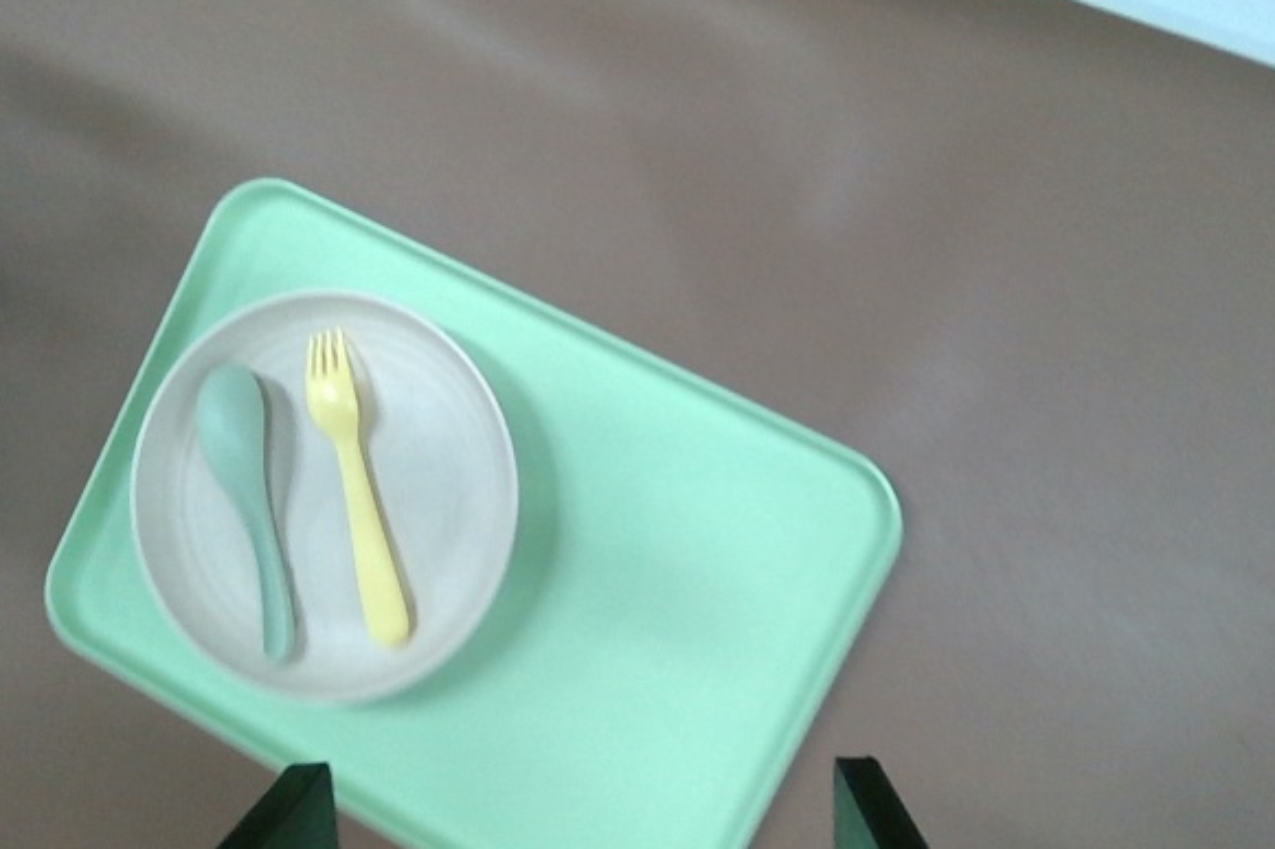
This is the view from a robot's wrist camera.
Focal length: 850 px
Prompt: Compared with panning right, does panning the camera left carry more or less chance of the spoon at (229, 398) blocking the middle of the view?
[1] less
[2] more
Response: 2

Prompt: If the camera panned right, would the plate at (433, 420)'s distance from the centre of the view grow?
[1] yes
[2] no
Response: 1

